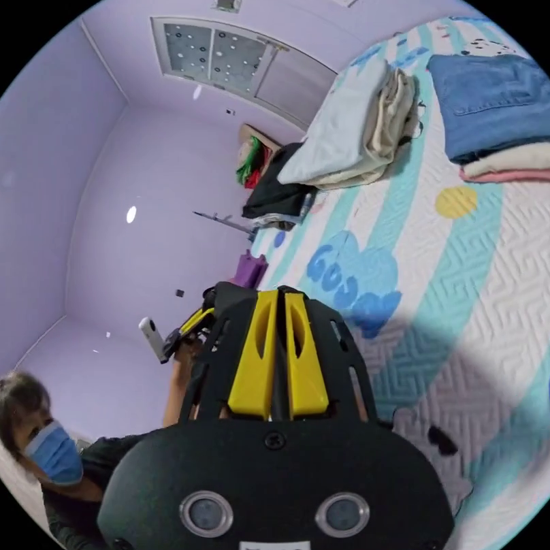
distance camera pixel column 224, row 141
Report lengths in m. Round it.
2.4 m

distance camera pixel column 423, row 275
Report lengths in m. Round it.
0.2 m

distance camera pixel column 394, row 192
Report lengths in m. Round it.
0.3 m

distance camera pixel column 133, row 225
Report lengths in m. Round it.
2.4 m

distance camera pixel column 121, row 245
Report lengths in m. Round it.
2.4 m

distance camera pixel column 240, row 141
Report lengths in m. Round it.
2.3 m

